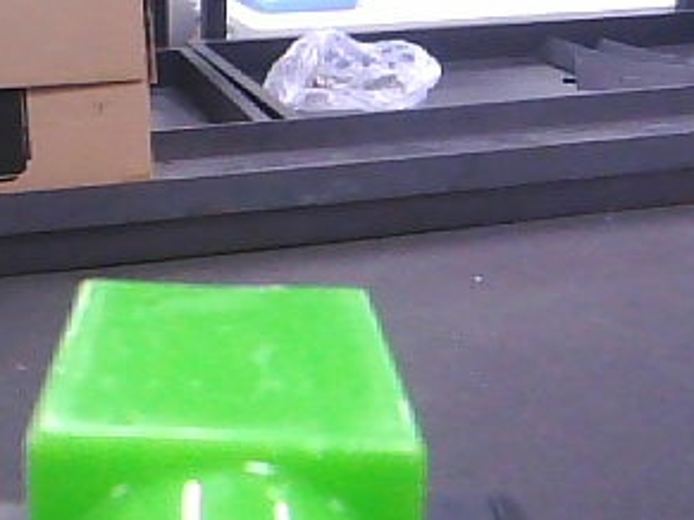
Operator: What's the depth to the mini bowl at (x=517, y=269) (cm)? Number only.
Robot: not visible
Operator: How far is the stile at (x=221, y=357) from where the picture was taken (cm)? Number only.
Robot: not in view
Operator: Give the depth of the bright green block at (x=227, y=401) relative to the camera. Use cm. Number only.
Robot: 9.3
